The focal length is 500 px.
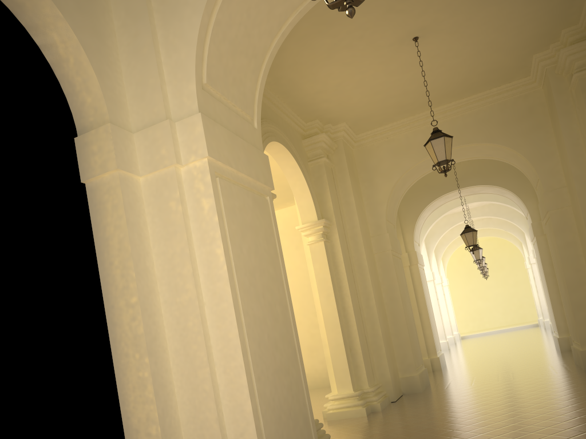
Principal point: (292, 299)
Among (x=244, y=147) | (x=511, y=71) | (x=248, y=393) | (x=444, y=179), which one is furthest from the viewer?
(x=444, y=179)

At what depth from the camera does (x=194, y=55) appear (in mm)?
4708

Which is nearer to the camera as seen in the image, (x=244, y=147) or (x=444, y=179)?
(x=244, y=147)

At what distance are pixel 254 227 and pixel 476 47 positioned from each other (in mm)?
6997

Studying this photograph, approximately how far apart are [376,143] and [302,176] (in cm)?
309

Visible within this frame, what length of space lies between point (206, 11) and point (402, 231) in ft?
42.5

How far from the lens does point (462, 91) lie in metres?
11.3

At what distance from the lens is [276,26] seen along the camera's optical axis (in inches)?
222

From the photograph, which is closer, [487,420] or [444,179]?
[487,420]

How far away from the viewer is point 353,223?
11.9m

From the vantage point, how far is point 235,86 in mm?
5407

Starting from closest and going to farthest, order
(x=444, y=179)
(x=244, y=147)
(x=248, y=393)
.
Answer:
(x=248, y=393)
(x=244, y=147)
(x=444, y=179)

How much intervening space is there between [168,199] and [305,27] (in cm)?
485

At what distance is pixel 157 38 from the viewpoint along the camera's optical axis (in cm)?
485

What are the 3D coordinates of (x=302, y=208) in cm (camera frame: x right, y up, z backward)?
(21, 200, -1098)

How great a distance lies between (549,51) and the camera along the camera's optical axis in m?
10.1

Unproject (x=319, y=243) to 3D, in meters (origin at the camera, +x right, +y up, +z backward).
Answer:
(0.57, 1.23, -10.98)

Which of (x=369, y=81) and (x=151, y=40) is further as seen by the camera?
(x=369, y=81)

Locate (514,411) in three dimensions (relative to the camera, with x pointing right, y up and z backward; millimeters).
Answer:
(3582, -1814, -8116)

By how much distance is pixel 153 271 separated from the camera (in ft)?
15.4

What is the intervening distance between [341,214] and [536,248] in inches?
303

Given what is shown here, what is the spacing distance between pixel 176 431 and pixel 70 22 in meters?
3.72

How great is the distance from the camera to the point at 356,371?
1100cm
